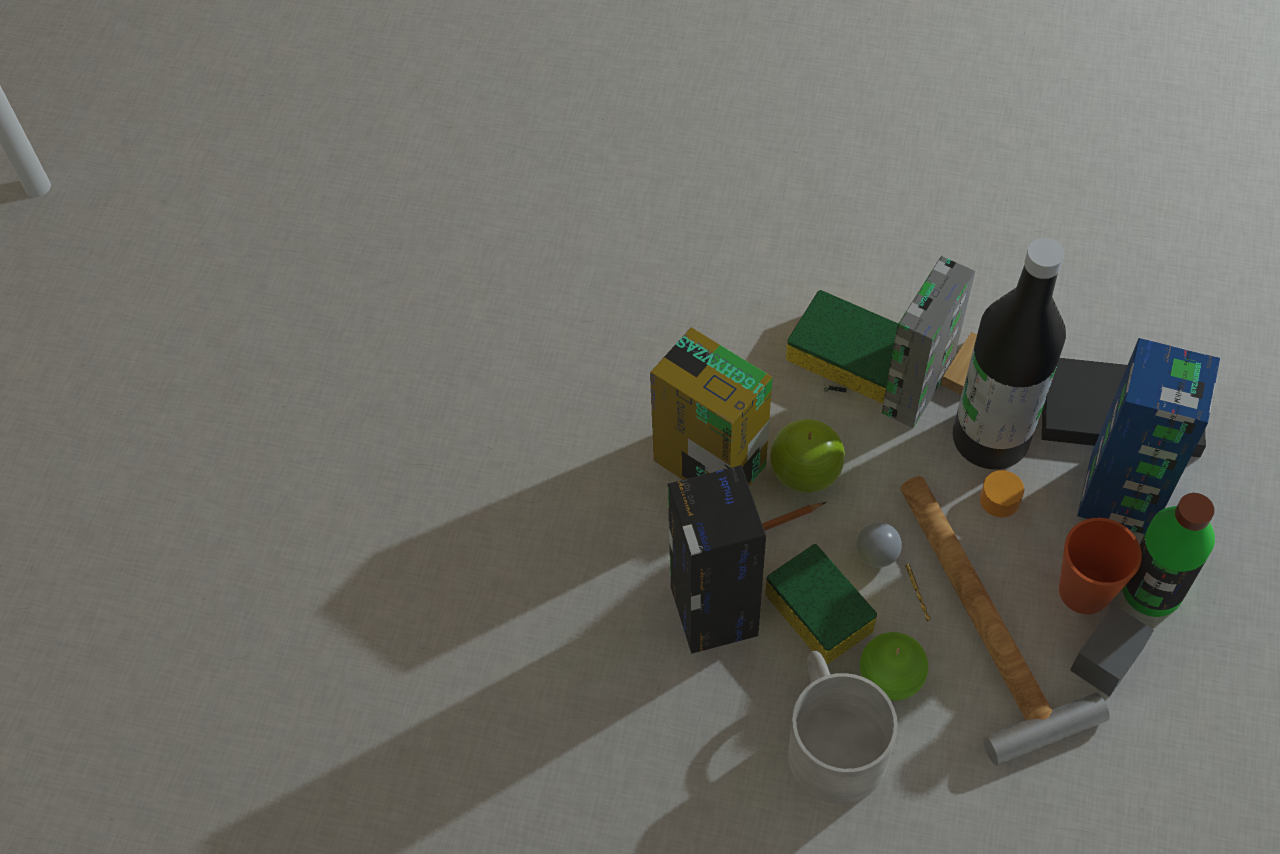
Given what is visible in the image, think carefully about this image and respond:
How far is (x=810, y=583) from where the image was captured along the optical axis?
1.540 meters

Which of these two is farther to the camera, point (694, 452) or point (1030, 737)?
point (694, 452)

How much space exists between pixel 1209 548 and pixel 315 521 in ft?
2.710

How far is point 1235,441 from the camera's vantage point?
5.410 ft

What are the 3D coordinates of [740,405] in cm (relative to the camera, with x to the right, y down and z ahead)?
(8.9, -1.9, 149.6)

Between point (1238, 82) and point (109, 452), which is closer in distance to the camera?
point (109, 452)

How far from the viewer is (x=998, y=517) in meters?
1.613

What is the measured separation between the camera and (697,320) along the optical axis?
5.709 ft

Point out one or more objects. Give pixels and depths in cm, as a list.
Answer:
- bottle (1012,365): 148.5 cm

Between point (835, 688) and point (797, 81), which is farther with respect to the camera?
point (797, 81)

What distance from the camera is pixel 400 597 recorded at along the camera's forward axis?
1588 millimetres

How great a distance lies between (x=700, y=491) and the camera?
1405 millimetres

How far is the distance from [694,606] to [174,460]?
1.850ft

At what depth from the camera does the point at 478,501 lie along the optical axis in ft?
5.375

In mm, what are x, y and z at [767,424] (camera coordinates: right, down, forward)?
(119, -2, 1577)

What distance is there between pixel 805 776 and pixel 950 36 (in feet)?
2.998

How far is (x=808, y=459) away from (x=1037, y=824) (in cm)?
38.5

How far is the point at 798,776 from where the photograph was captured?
1473 millimetres
